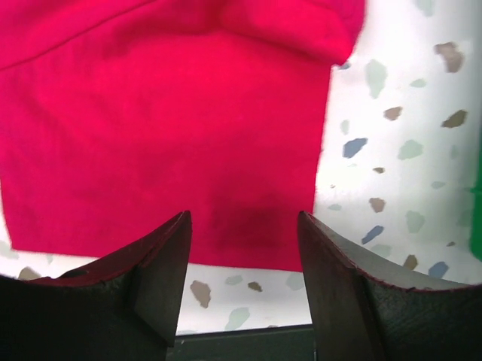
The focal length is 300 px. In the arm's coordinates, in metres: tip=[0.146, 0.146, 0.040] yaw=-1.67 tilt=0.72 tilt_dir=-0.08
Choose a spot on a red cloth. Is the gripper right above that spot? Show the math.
Red cloth: at (149, 110)
Going straight down, the gripper lands at: (245, 205)
Gap right in the image: about -0.055 m
Gap up in the image: about 0.056 m
Image right, in the arm's axes = (cos(yaw), sin(yaw)) = (cos(-1.67), sin(-1.67)) = (-0.099, -0.995)
Image up, in the arm's axes = (-sin(yaw), cos(yaw)) = (0.995, -0.099)
Move = gap right * image right + gap up * image up = -0.055 * (-0.099, -0.995) + 0.056 * (0.995, -0.099) = (0.061, 0.049) m
Target = tip + move = (0.146, 0.146) + (0.061, 0.049) = (0.207, 0.195) m
Distance to move = sqrt(0.061^2 + 0.049^2) = 0.078 m
Lined up (within 0.02 m)? 0.078 >= 0.02, so no
